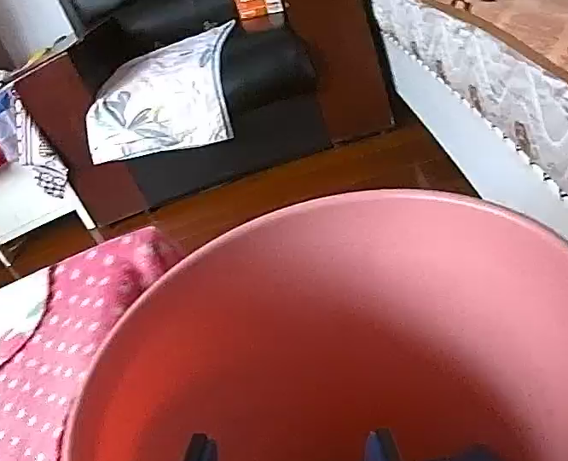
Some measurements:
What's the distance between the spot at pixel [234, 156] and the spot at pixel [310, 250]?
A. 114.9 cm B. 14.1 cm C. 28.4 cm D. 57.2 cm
A
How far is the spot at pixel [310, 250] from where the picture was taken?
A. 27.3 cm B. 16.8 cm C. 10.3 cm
A
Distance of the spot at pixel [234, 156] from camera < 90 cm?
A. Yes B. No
B
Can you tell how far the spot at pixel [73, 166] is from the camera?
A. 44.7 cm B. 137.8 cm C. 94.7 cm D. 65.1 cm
B
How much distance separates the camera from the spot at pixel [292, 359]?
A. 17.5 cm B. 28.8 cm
B
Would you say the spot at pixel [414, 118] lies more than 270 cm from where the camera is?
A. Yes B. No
B
